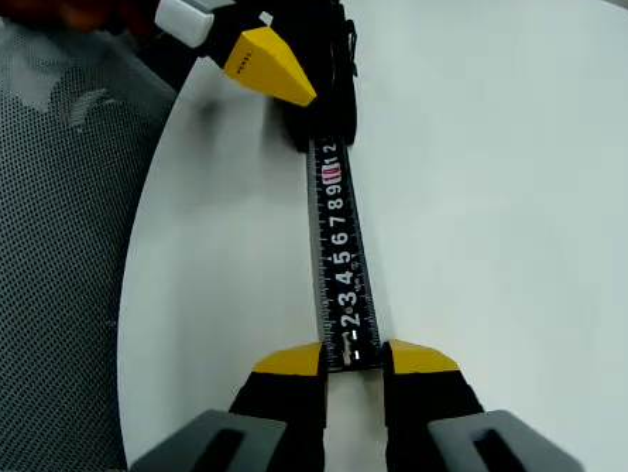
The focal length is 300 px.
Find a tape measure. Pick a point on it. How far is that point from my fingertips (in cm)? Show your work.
Where the fingertips would meet: at (366, 339), depth ≈ 12.5 cm
Tape measure: at (347, 320), depth ≈ 11.8 cm
Forward = object depth - fingertip depth = 11.8 - 12.5 = -0.7 cm
Right of the fingertips ≈ -0.8 cm
Down from the fingertips ≈ -1.3 cm
Total distance = √(forward² + right² + down²) = √((-0.7)² + (-0.8)² + (-1.3)²) = 1.7 cm
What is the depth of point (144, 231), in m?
0.170
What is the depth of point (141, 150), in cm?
22.2
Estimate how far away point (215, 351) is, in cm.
12.8
